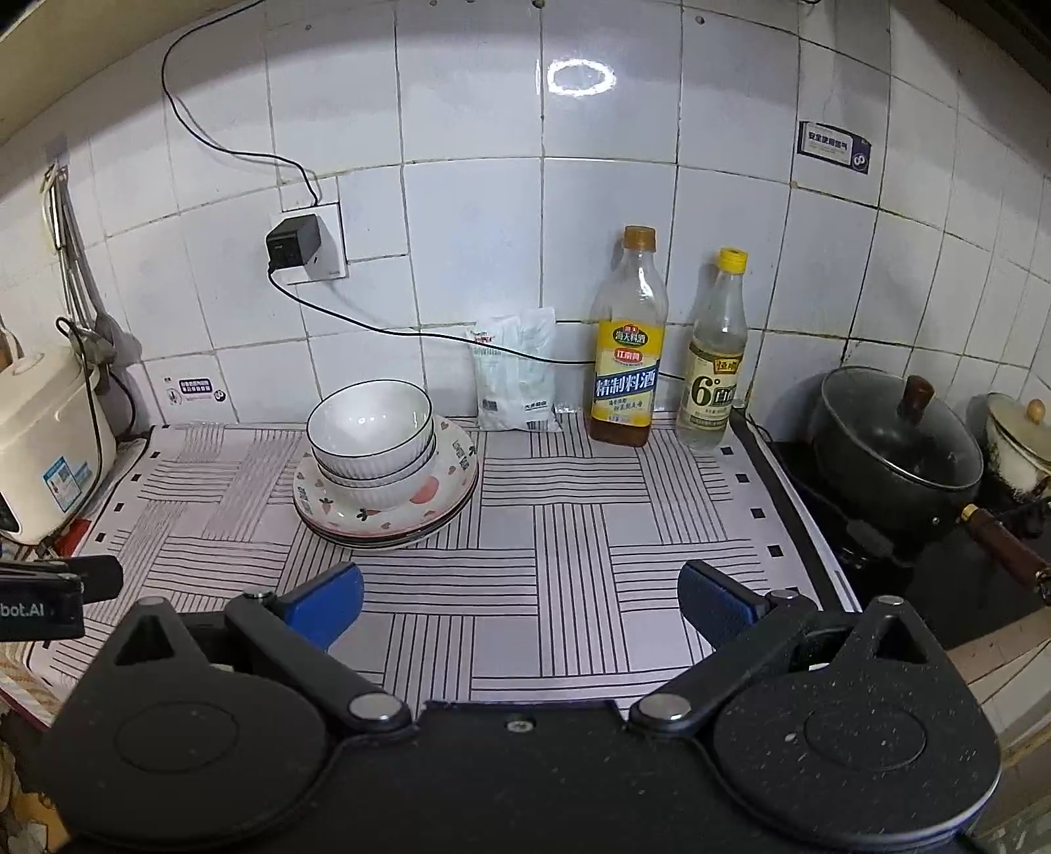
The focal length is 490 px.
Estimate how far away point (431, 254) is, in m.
0.514
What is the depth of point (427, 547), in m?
0.468
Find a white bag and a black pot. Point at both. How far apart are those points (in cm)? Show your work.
White bag: pixel (519, 372), depth ≈ 55.7 cm
Black pot: pixel (897, 450), depth ≈ 51.4 cm
Gap across the image ≈ 51.5 cm
Depth gap = 55.7 - 51.4 = 4.3 cm
Straight-line distance = sqrt(gap across the image^2 + depth gap^2) = sqrt(51.5^2 + 4.3^2) = 51.7 cm
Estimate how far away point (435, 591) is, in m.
0.428
